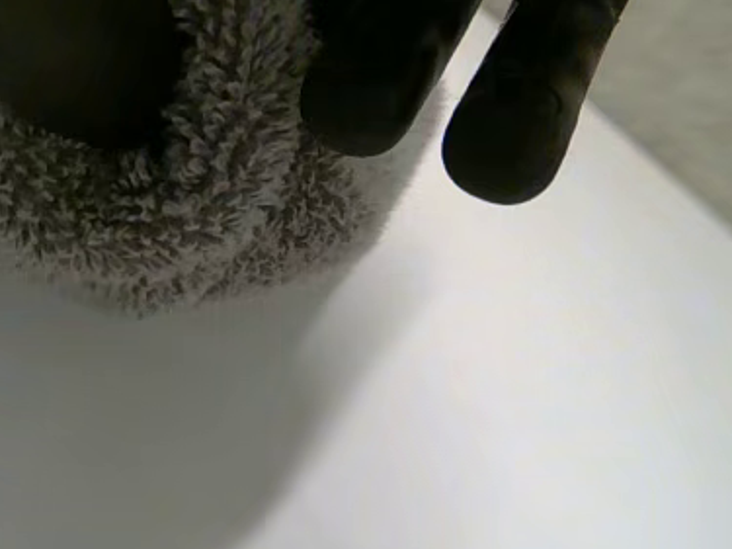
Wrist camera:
Question: Estimate how far from the lens the surface at (617,127) is. A rough figure will do. Write numbers in words.
Answer: sixty centimetres

Question: Can you tell how far the surface at (611,120) is from the camera? A rough figure will do. Write numbers in words.
Answer: sixty-three centimetres

Question: Judging from the image, how far is the surface at (611,120) from the surface at (650,47)? A rough figure will do. Write numbers in words.
Answer: six centimetres

Question: So how far away from us is the surface at (650,47) in this picture? A rough figure will do. Write numbers in words.
Answer: sixty-one centimetres

Question: camera to the surface at (637,20) distance pls
A rough figure will do. Write numbers in words.
Answer: sixty centimetres

